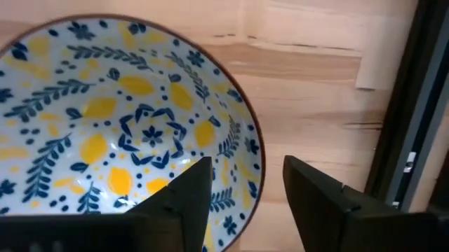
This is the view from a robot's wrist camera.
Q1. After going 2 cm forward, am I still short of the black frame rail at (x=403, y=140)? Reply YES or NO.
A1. YES

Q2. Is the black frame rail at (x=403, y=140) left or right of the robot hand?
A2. right

